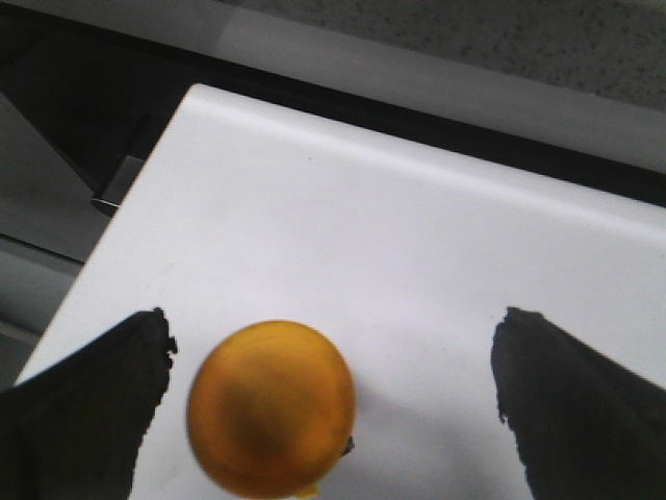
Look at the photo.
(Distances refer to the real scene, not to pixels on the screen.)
Based on this photo, what's the distance between point (277, 350) and point (478, 355)?
10.0 cm
How far is point (388, 36) from point (333, 420)?
12.8 cm
What depth would a depth sensor at the camera report for point (542, 396)?
9.2 cm
camera to point (478, 355) distance pls
19.2 cm
From the camera's point of view, is point (57, 384) or point (270, 274) farther away?
point (270, 274)
How far is point (388, 36) from me, looking through this camera?
17.8 cm
Can you measure point (270, 274) to point (542, 396)?
13.1 cm
